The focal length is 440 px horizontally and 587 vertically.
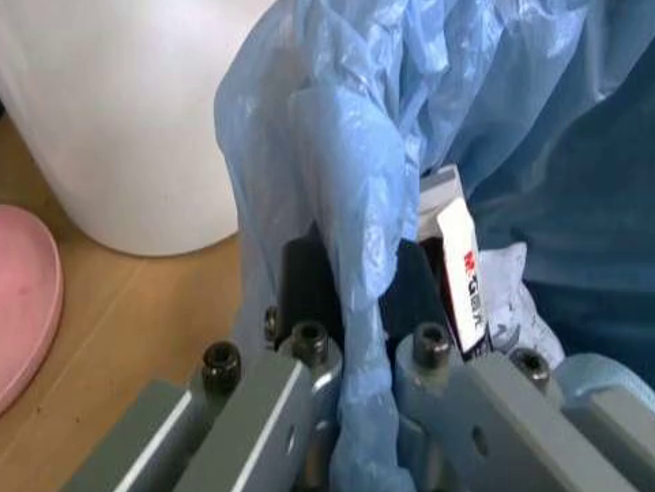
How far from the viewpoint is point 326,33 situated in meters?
0.120

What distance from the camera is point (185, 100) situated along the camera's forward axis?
0.364 meters

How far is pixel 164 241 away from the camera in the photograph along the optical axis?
18.43 inches

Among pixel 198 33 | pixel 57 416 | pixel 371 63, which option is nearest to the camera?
pixel 371 63

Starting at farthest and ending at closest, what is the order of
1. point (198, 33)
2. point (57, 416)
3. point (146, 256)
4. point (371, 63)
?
point (146, 256) > point (57, 416) > point (198, 33) > point (371, 63)

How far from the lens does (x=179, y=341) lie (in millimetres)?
450

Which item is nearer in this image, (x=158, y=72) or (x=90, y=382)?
(x=158, y=72)

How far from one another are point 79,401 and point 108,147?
0.188m

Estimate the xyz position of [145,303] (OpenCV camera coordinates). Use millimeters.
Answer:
(-197, 46, 467)

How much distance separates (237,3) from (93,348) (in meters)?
0.298

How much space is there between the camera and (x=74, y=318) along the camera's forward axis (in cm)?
45.3

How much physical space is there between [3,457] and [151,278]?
0.590ft

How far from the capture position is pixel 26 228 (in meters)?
0.464

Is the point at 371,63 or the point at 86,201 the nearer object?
the point at 371,63

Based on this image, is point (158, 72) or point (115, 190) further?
point (115, 190)

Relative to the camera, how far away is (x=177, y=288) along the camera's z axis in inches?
18.75

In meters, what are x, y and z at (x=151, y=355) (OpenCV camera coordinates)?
(-0.179, 0.083, 0.442)

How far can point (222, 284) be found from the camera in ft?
1.581

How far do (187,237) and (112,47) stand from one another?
7.22 inches

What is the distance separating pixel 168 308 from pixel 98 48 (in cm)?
21.8

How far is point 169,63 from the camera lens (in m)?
0.339

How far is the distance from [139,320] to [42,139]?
16.2 centimetres

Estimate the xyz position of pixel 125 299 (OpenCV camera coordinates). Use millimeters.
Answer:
(-218, 43, 467)
